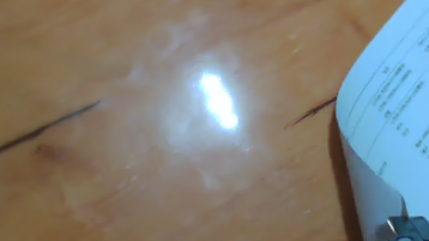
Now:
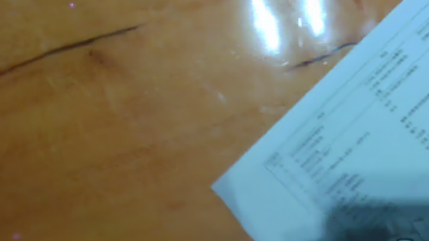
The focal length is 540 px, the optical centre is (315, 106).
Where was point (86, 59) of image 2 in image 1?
[34, 157]
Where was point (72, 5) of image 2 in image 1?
[5, 88]
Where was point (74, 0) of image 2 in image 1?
[8, 81]
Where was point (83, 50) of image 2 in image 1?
[28, 144]
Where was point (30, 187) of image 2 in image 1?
out of view
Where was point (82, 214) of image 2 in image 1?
out of view
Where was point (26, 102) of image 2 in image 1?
out of view
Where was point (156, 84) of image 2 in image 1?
[134, 170]
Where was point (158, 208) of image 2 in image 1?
out of view
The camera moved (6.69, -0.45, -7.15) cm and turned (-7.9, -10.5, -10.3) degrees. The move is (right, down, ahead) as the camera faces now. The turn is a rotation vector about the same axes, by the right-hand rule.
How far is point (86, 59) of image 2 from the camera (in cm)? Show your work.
Same point in image 1: (34, 157)
Lens distortion: small
Corrected for the turn = (34, 157) rotated by (7.9, 10.5, 10.3) degrees = (151, 43)
Disparity in x = 151 − 86 = 65 px
Pixels from centre = 151 − 315 = -164 px
Depth = (focal length × move right − pixels from centre × move ahead) ÷ disparity = (540 × 6.69 − (-164) × (-7.15)) ÷ 65 = (3612.6 − 1172.6) ÷ 65 = 2440 ÷ 65 = 37.5 cm
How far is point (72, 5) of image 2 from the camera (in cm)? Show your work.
Same point in image 1: (5, 88)
Lens distortion: small
Corrected for the turn = (5, 88) rotated by (7.9, 10.5, 10.3) degrees = (134, -26)
Disparity in x = 134 − 72 = 62 px
Pixels from centre = 134 − 315 = -181 px
Depth = (focal length × move right − pixels from centre × move ahead) ÷ disparity = (540 × 6.69 − (-181) × (-7.15)) ÷ 62 = (3612.6 − 1294.15) ÷ 62 = 2318.45 ÷ 62 = 37.4 cm
